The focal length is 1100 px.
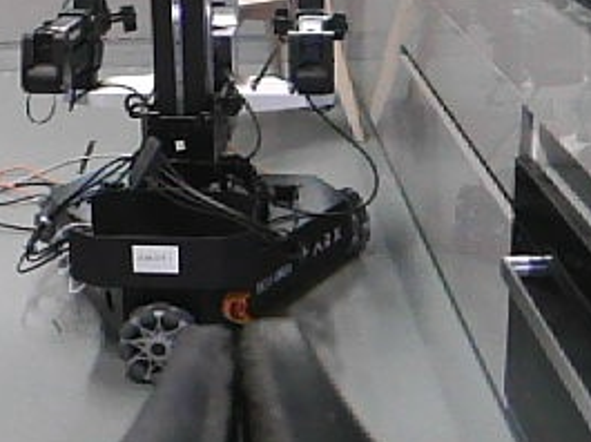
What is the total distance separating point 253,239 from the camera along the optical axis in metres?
1.98

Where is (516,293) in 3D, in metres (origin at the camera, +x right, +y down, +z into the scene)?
(0.283, 0.092, 1.455)

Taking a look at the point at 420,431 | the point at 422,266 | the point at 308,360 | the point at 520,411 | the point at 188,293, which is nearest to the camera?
the point at 308,360

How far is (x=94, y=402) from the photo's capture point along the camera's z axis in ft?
6.23

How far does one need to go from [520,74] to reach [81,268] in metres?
0.89

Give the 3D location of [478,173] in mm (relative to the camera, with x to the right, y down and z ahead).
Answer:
(292, -78, 1785)

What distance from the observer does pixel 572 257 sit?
1312 millimetres

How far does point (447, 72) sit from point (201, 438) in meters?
1.91

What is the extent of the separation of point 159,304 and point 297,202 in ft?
1.66

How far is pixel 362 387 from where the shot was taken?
196.7 centimetres

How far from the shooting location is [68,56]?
2.11 m

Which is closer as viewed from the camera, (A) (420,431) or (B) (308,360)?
(B) (308,360)

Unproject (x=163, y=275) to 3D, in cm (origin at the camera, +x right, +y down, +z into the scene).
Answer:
(-23.1, 9.6, 193.8)

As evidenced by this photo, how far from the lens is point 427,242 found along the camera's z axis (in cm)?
234.2

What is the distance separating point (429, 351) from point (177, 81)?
0.69 metres

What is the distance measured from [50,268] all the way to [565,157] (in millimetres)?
1386

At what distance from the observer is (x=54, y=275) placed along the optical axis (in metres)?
2.36

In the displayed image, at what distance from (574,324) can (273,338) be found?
1.26 metres

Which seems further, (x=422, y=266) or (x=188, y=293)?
(x=422, y=266)

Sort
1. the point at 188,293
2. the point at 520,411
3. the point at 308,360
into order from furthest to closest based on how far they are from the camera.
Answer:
the point at 188,293 → the point at 520,411 → the point at 308,360

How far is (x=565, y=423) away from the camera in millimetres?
1399

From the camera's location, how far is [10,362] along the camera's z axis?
2.03 metres
